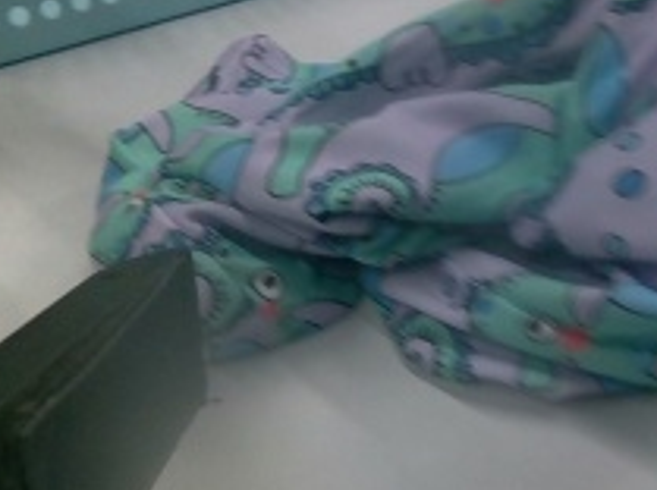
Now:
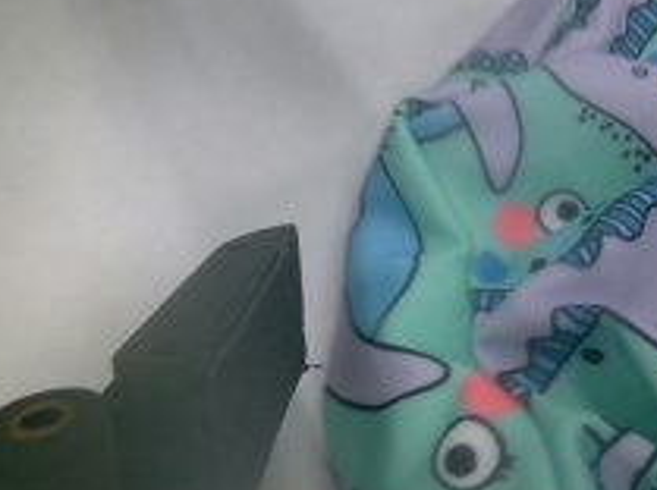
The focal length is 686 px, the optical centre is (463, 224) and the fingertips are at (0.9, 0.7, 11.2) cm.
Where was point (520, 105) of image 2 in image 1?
[169, 117]
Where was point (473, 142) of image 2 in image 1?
[148, 135]
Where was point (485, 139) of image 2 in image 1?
[154, 132]
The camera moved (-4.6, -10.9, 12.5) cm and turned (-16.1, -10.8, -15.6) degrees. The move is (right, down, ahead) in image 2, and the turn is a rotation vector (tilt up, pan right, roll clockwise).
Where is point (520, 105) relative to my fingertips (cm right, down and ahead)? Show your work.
Same point in image 1: (169, 117)
Lens distortion: small
With the camera's turn undone = (169, 117) rotated by (16.1, 10.8, 15.6) degrees = (357, -145)
Parallax in y = -145 − 105 = -250 px
Pixels from centre = -145 − 224 = -369 px
Depth = (focal length × move down − pixels from centre × move ahead) / parallax = (686 × (-10.9) − (-369) × 12.5) / (-250) = (-7477.4 − (-4612.5)) / (-250) = -2864.9 / (-250) = 11.5 cm
Right of the camera = (x − centre x) × depth / focal length = (520 − 463) × 11.5 / 686 = 1.0 cm
Down from the camera = (y − centre y) × depth / focal length = (105 − 224) × 11.5 / 686 = -2.0 cm
Offset = (right, down, depth) − fingertips = (1.0, -2.0, 11.5) − (0.9, 0.7, 11.2) = (0.1, -2.7, 0.3) cm
Would closing now pinch that exact spot? no
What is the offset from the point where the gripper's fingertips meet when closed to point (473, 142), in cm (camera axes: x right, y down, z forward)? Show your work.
Same point in image 1: (148, 135)
Lens distortion: small
With the camera's turn undone = (148, 135) rotated by (16.1, 10.8, 15.6) degrees = (334, -129)
Parallax in y = -129 − 142 = -271 px
Pixels from centre = -129 − 224 = -353 px
Depth = (focal length × move down − pixels from centre × move ahead) / parallax = (686 × (-10.9) − (-353) × 12.5) / (-271) = (-7477.4 − (-4412.5)) / (-271) = -3064.9 / (-271) = 11.3 cm
Right of the camera = (x − centre x) × depth / focal length = (473 − 463) × 11.3 / 686 = 0.2 cm
Down from the camera = (y − centre y) × depth / focal length = (142 − 224) × 11.3 / 686 = -1.4 cm
Offset = (right, down, depth) − fingertips = (0.2, -1.4, 11.3) − (0.9, 0.7, 11.2) = (-0.7, -2.1, 0.1) cm
Would closing now pinch that exact spot? no
